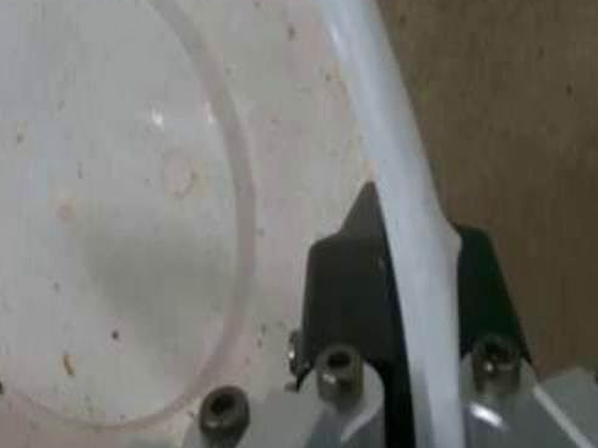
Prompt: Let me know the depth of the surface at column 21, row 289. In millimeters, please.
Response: The surface at column 21, row 289 sits about 189 mm away.

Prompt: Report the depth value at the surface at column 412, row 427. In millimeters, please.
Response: 97 mm or so.

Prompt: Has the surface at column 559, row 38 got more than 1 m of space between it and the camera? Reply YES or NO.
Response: NO

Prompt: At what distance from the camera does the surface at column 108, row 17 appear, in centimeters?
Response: It's roughly 16.4 cm from the lens.

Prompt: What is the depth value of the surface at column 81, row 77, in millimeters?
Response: Roughly 169 mm from the viewpoint.

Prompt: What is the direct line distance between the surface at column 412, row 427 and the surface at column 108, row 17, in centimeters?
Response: It comes to 11.8 cm.

